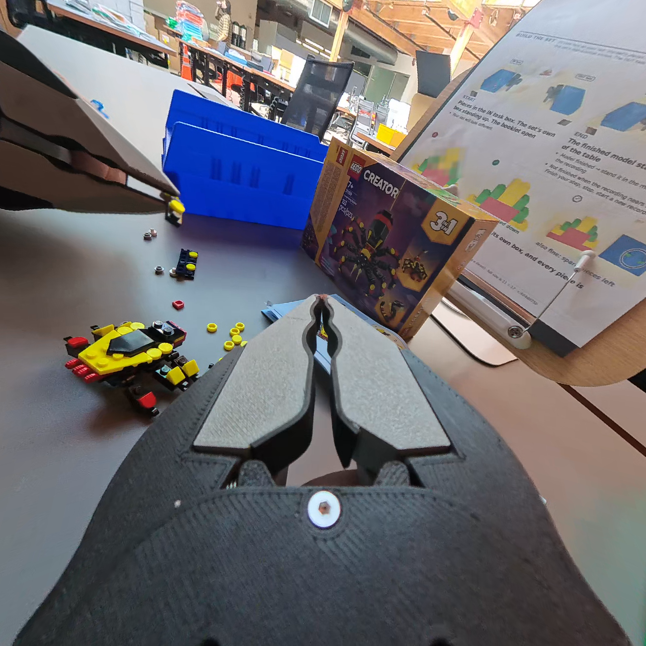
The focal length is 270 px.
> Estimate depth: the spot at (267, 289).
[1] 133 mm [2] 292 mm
2
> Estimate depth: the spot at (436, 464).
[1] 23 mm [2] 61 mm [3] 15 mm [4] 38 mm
2
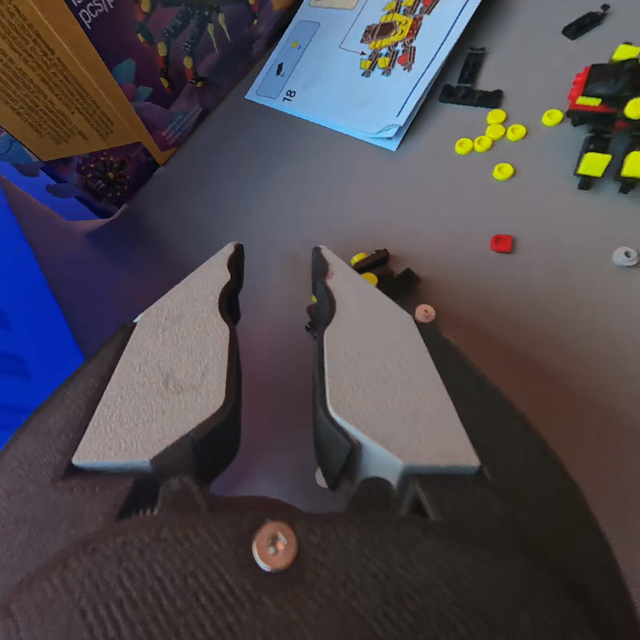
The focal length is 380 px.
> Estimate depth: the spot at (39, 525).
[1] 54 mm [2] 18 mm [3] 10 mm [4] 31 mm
1
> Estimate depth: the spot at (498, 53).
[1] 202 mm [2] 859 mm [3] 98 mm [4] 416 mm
1
